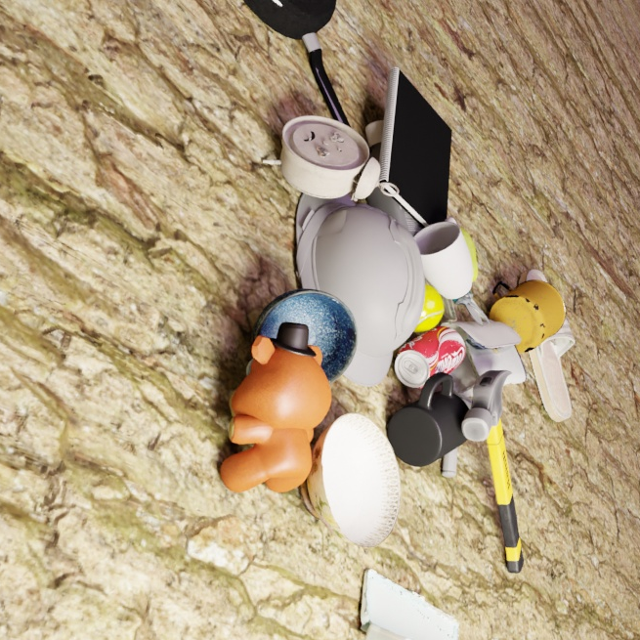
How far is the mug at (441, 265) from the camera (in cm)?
122.3
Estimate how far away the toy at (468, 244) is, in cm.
134.6
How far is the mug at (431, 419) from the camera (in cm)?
113.8
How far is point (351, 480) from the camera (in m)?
0.949
